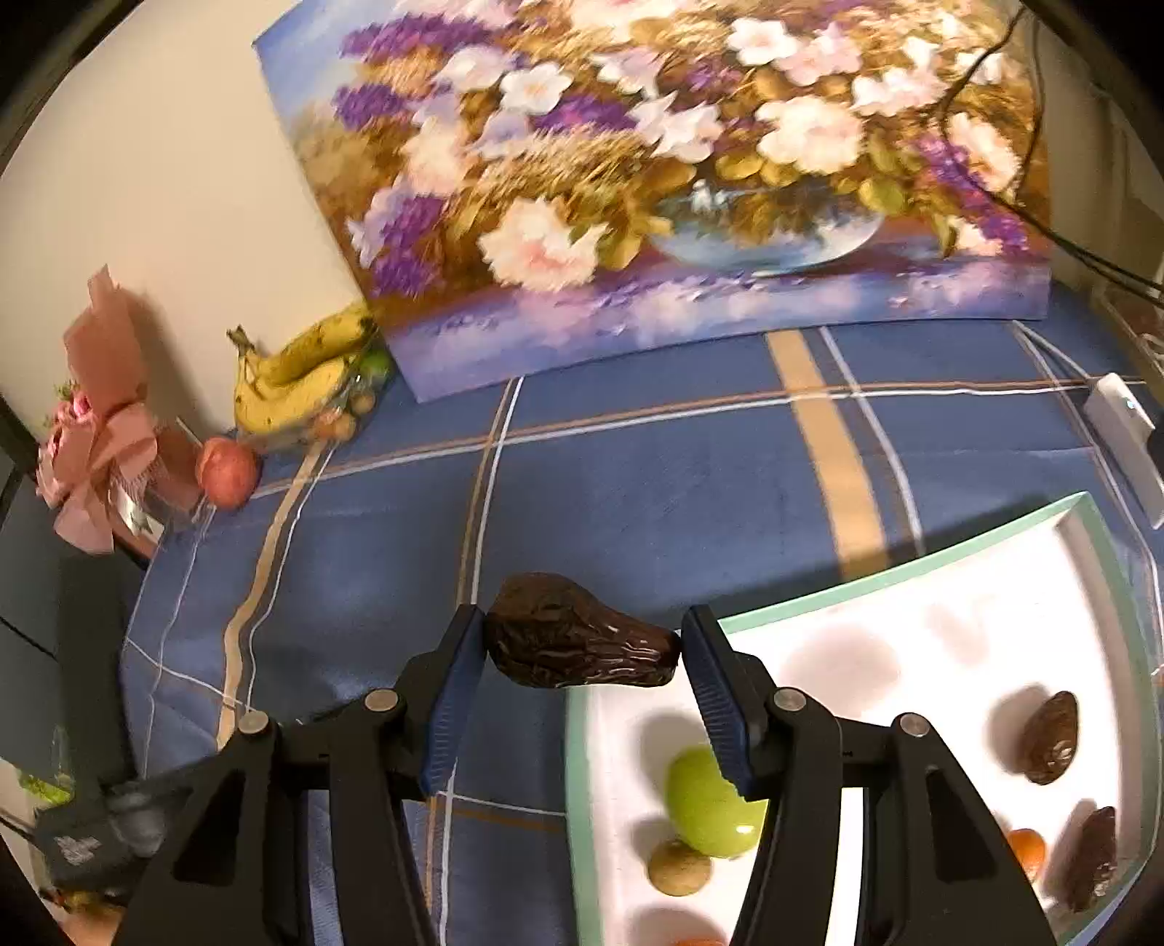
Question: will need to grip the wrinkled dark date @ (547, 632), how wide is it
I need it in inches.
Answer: 1.0 in

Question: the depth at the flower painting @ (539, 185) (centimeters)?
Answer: 23.0 cm

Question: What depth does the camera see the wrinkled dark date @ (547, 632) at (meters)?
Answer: 0.108 m

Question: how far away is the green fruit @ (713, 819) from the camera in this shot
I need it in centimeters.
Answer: 11.5 cm

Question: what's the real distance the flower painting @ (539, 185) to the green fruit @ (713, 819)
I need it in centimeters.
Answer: 33.2 cm

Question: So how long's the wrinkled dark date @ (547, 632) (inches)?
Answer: 1.9 in

